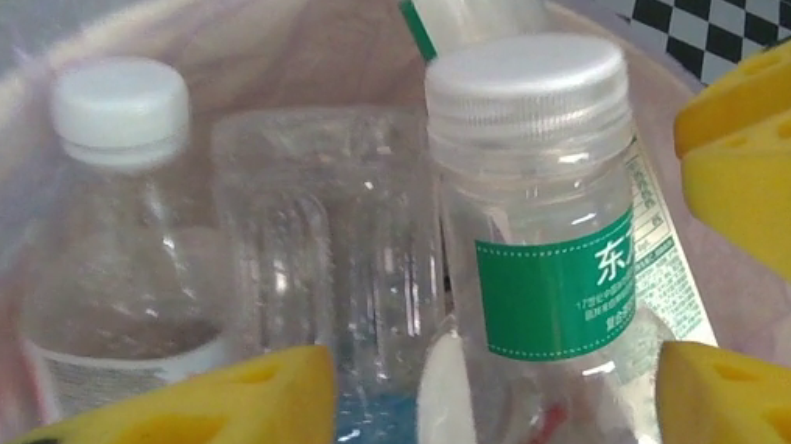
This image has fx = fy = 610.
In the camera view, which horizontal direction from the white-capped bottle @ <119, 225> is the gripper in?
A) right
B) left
A

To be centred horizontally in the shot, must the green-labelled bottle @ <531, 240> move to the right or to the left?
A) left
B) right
A

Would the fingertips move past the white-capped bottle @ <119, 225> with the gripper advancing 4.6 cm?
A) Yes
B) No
B

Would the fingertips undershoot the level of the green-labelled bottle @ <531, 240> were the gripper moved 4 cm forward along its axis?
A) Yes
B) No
B

